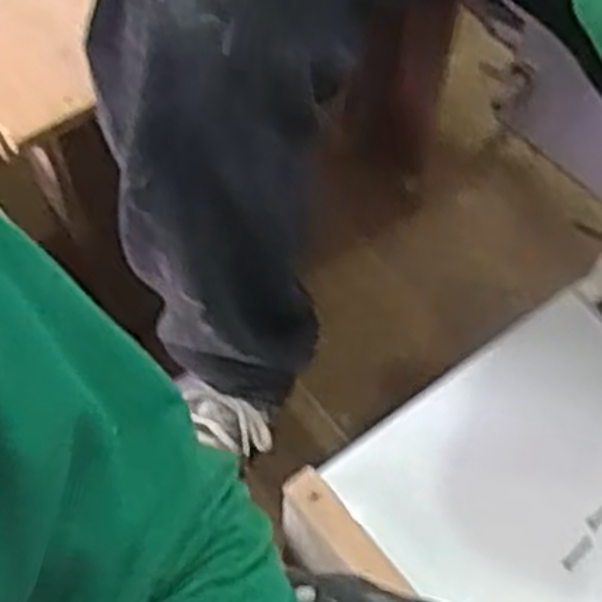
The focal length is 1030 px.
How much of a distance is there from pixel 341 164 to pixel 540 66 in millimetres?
296

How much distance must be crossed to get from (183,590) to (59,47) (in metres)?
0.637

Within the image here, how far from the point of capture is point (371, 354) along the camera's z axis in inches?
56.76

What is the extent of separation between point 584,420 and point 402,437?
0.487 ft

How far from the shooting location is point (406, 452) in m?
0.811

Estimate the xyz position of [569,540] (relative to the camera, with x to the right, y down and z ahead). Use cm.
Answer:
(20.4, 18.3, 77.4)

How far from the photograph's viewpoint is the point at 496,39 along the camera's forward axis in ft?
5.007

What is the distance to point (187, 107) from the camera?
0.603 metres

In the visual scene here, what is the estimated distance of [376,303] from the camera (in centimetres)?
144.5

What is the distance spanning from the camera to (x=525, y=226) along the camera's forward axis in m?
1.481

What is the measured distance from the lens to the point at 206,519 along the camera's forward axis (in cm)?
37.7

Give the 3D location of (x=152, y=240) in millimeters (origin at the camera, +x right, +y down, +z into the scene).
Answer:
(-99, -38, 692)

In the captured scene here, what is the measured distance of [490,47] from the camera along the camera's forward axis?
1.533 meters

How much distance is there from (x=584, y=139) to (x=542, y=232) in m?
0.139

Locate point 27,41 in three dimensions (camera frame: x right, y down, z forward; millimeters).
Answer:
(-233, -216, 903)

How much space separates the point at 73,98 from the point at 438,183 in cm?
72.0

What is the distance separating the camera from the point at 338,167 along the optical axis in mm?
1494
